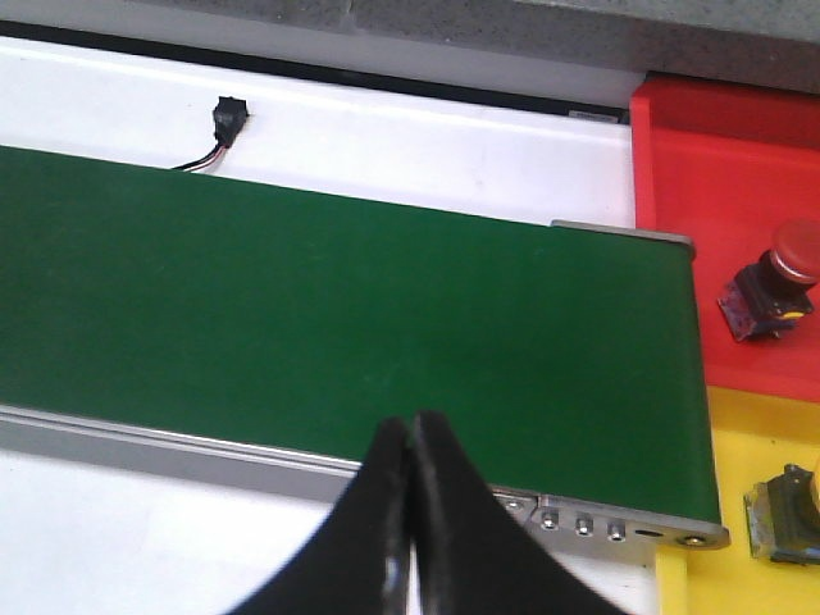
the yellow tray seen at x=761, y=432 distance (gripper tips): 31.0 centimetres
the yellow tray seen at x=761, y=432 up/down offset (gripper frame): down 12.6 centimetres
